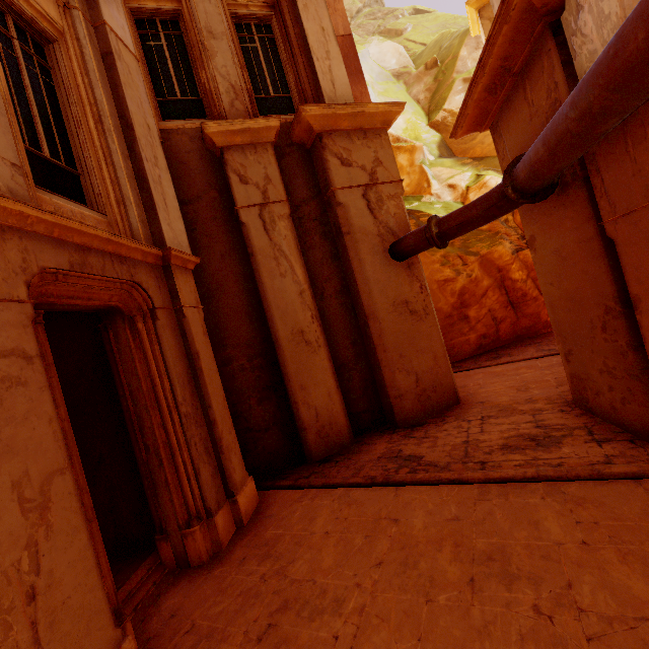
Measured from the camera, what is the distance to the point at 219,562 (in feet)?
14.8

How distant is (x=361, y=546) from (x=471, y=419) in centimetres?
401

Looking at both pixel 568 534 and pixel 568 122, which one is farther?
pixel 568 534

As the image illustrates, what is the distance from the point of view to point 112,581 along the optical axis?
10.4ft

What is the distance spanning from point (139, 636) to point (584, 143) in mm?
7014

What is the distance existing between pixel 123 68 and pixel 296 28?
4896mm

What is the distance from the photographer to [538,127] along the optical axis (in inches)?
192

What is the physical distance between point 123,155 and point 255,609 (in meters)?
6.44

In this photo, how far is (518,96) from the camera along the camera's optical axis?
516cm

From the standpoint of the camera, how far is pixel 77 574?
2.75 m

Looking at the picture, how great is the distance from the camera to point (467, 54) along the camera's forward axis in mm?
19703

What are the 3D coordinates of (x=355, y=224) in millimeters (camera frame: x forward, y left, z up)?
(7621, -726, 2346)

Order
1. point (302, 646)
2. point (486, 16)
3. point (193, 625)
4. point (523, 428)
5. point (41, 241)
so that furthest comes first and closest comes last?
point (486, 16) → point (523, 428) → point (193, 625) → point (41, 241) → point (302, 646)

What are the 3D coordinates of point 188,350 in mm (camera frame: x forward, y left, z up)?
(5309, 2231, -423)

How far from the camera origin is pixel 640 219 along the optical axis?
330 cm

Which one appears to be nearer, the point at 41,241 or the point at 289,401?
the point at 41,241

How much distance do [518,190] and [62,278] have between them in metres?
5.99

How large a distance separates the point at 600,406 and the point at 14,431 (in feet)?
24.8

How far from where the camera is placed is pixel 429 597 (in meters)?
3.08

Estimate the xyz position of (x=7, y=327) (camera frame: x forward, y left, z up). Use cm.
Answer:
(275, 269, -2)

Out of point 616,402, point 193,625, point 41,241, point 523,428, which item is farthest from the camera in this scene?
point 523,428

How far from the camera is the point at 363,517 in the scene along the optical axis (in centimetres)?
459
